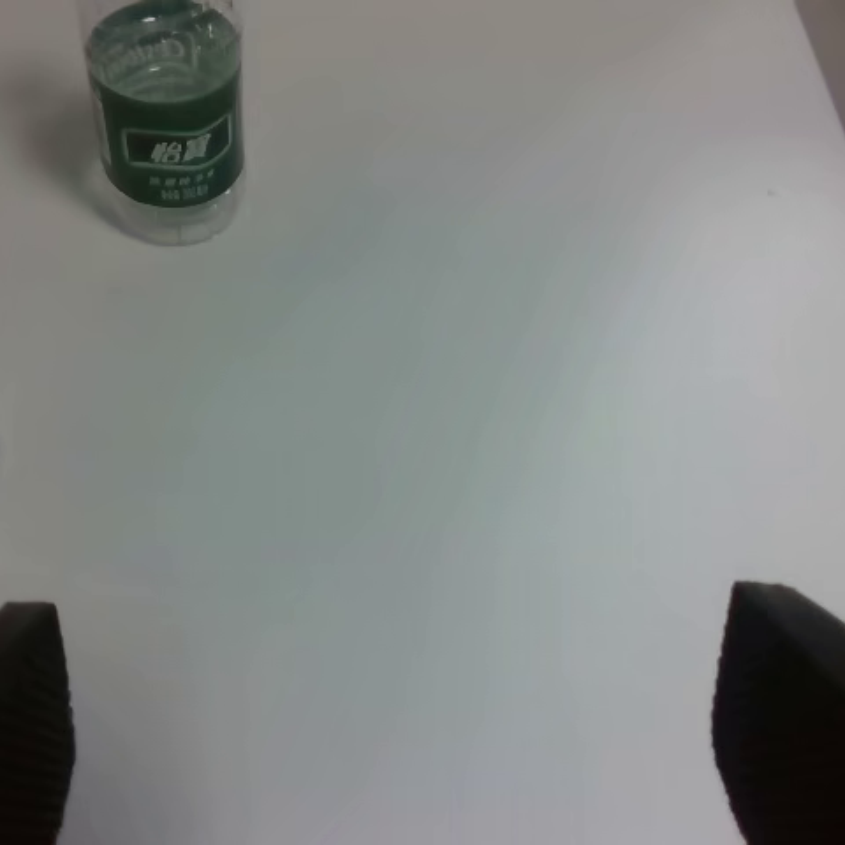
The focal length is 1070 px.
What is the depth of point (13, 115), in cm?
51.4
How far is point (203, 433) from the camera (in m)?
0.408
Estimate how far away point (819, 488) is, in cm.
40.6
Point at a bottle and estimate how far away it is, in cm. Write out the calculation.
Position in the image: (164, 57)
Edges: (97, 123), (239, 119)
Size in the image = sqrt((239 - 97)^2 + (123 - 119)^2) = 142 px
Physical size ≈ 5.4 cm
Distance = focal length * physical size / size in the image = 1070 * 5.4 / 142 = 40.7 cm
